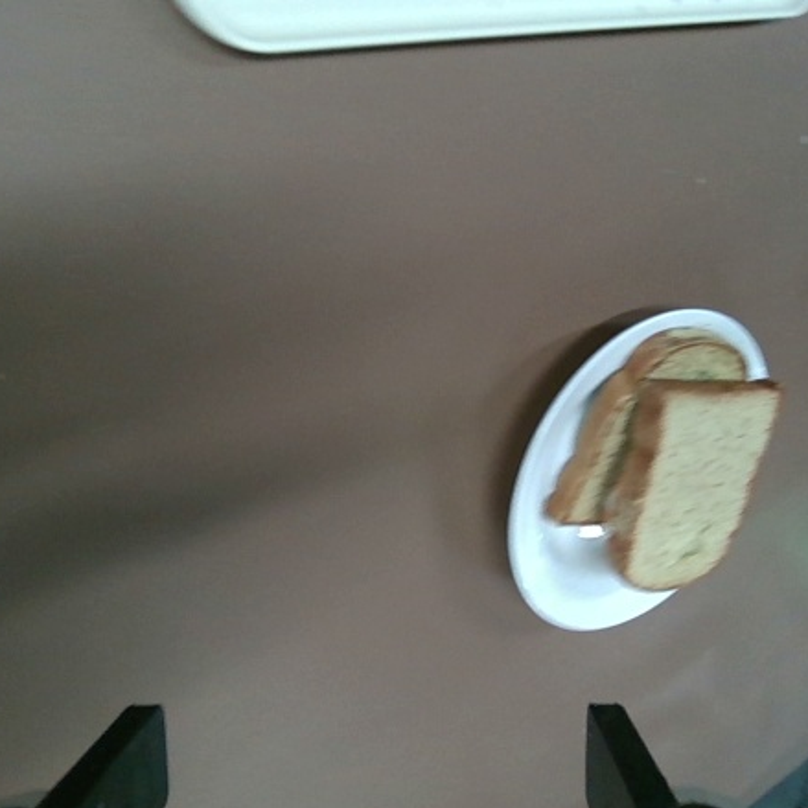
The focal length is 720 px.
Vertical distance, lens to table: 30.7 centimeters.
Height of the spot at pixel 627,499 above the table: 4.2 centimeters.
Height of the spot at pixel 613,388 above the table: 2.2 centimeters.
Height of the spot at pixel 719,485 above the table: 5.7 centimeters.
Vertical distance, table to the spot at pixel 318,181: 0.0 centimeters.
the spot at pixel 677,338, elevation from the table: 3.3 centimeters.
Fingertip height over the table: 19.4 centimeters.
